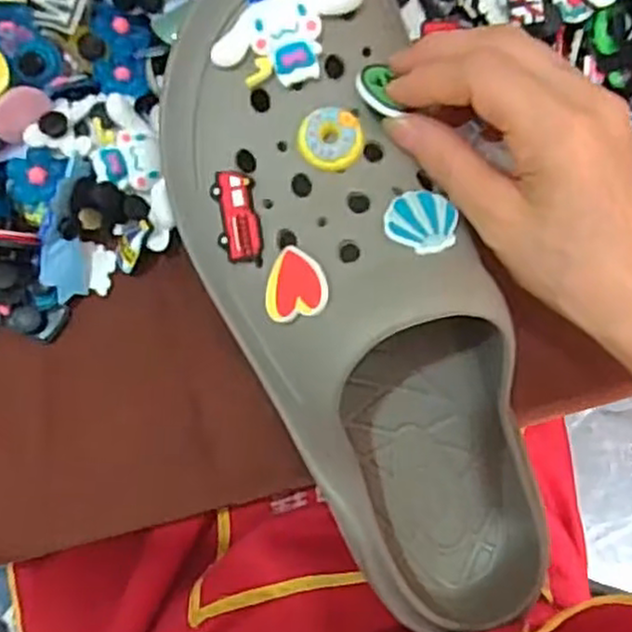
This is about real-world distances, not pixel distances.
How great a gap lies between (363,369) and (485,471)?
7.7 centimetres

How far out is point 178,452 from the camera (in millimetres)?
339

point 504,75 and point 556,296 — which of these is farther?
point 556,296

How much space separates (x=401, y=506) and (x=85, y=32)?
0.255 metres

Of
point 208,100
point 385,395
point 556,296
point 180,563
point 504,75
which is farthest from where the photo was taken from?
point 180,563

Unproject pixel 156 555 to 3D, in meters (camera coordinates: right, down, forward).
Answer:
(-0.086, 0.129, 0.394)

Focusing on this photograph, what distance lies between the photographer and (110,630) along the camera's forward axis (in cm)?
38.9

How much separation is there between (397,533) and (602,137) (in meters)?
0.195

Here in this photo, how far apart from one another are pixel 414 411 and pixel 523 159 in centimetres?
13.8

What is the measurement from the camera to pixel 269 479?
1.104 ft

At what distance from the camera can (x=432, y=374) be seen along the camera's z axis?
1.064 ft

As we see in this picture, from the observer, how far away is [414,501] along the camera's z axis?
1.089 feet

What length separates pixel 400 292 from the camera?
0.808ft

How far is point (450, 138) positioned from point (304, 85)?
0.197 ft

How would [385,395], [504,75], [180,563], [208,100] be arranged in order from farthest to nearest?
1. [180,563]
2. [385,395]
3. [208,100]
4. [504,75]

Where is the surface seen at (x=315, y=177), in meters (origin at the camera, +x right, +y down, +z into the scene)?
(0.000, -0.052, 0.271)

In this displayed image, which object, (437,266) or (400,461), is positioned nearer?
(437,266)

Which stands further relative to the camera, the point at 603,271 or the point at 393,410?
the point at 393,410

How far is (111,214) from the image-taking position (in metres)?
0.319

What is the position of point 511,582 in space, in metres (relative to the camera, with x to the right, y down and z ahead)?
(0.090, 0.123, 0.326)

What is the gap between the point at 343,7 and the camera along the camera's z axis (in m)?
0.266

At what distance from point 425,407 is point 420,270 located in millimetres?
101

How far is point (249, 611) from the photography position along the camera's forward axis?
348 mm
